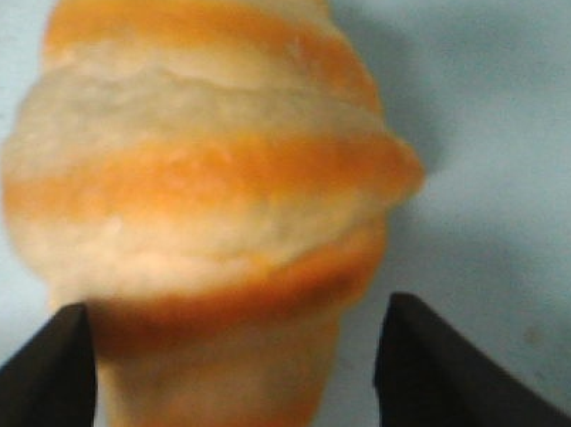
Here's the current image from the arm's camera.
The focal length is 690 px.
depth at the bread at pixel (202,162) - 119 mm
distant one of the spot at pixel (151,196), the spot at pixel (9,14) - the spot at pixel (9,14)
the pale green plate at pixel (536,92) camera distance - 178 mm
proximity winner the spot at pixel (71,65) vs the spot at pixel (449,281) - the spot at pixel (71,65)
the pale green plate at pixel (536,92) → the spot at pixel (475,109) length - 15 mm
